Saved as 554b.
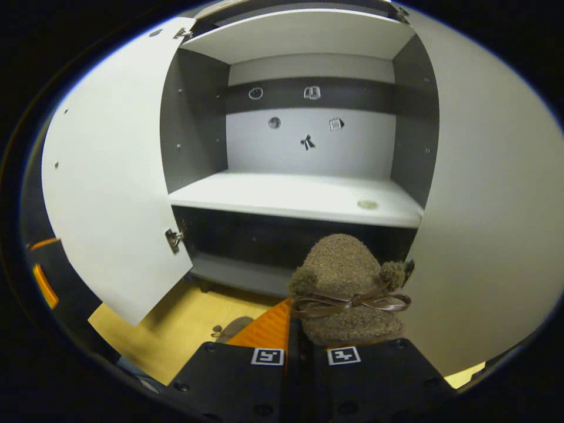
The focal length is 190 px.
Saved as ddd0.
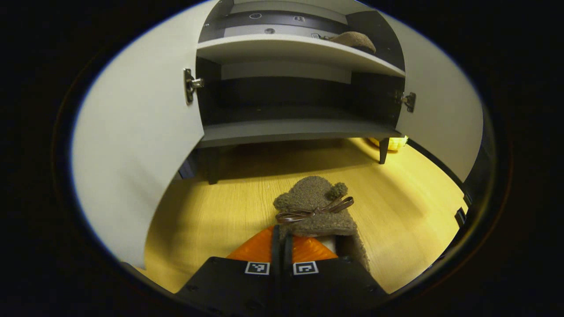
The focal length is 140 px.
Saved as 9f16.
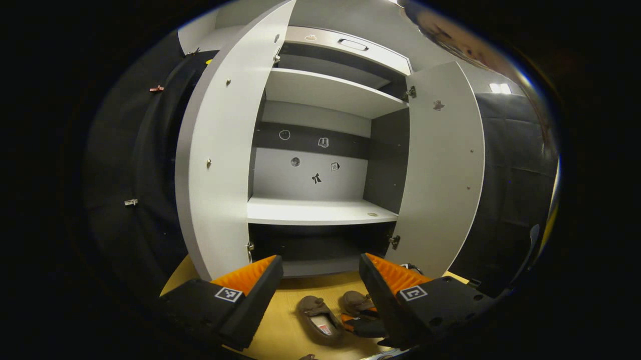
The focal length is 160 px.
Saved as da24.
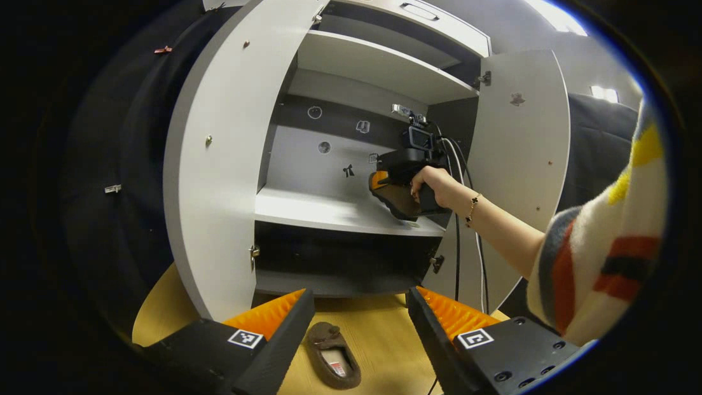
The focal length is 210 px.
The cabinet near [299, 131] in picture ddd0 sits 0.230 m from the camera.
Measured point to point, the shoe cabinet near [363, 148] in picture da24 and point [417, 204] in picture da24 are 0.325 m apart.
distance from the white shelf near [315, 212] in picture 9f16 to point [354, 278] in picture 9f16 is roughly 0.374 m
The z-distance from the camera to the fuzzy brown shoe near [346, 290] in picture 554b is 0.102 m.
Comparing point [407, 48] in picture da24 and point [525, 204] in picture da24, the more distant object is point [407, 48] in picture da24.
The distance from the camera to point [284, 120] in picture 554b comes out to 0.466 m.
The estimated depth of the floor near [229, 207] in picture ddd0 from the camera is 0.239 m.
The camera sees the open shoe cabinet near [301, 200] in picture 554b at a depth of 0.301 m.
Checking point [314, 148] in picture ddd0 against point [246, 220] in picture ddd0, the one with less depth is point [246, 220] in picture ddd0.
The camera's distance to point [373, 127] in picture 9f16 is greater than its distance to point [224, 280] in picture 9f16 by 0.596 m.
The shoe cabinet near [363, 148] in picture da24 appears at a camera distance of 0.651 m.
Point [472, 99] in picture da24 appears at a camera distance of 0.449 m.
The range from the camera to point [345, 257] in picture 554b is 0.138 m.
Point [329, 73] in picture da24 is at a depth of 0.551 m.
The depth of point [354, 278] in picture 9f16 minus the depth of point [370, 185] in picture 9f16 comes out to -0.159 m.
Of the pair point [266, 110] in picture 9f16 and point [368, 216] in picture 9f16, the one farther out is point [266, 110] in picture 9f16.
